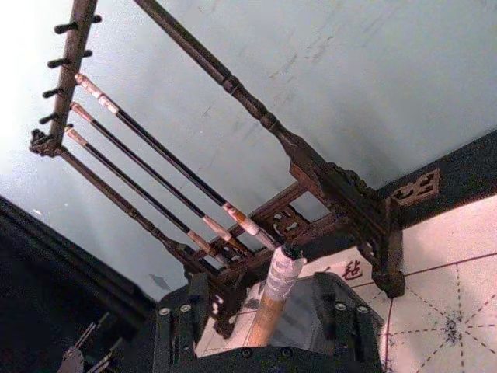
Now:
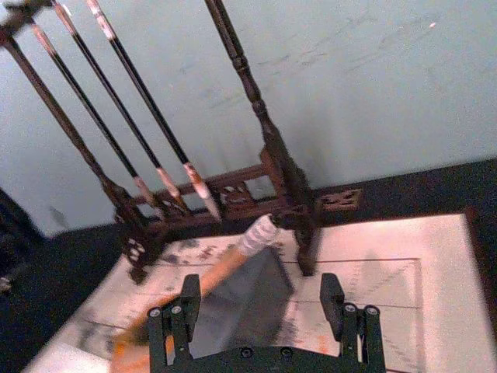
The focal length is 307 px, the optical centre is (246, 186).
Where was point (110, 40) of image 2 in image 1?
[116, 114]
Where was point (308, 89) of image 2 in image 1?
[331, 80]
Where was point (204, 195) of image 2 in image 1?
[253, 231]
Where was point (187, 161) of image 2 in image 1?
[225, 202]
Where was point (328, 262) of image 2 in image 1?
[420, 272]
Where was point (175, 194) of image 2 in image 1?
[228, 238]
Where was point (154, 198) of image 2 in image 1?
[211, 247]
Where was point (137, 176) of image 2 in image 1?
[189, 230]
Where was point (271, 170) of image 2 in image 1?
[309, 184]
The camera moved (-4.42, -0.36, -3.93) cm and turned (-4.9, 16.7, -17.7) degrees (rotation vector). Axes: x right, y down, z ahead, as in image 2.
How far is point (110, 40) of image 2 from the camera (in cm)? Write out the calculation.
Match in image 1: (116, 114)
Lens distortion: small
Corrected for the turn = (116, 114) rotated by (4.9, -16.7, 17.7) degrees = (28, 10)
Disparity in x = 28 - 110 = -82 px
Pixels from centre = 28 - 246 = -218 px
Depth = (focal length · move right - pixels from centre · move ahead) / disparity = (307 · (-4.42) - (-218) · (-3.93)) / (-82) = (-1356.94 - 856.74) / (-82) = -2213.68 / (-82) = 27.0 cm
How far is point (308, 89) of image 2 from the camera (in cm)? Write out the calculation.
Match in image 1: (331, 80)
Lens distortion: small
Corrected for the turn = (331, 80) rotated by (4.9, -16.7, 17.7) degrees = (273, 73)
Disparity in x = 273 - 308 = -35 px
Pixels from centre = 273 - 246 = 27 px
Depth = (focal length · move right - pixels from centre · move ahead) / disparity = (307 · (-4.42) - 27 · (-3.93)) / (-35) = (-1356.94 - (-106.11)) / (-35) = -1250.83 / (-35) = 35.7 cm
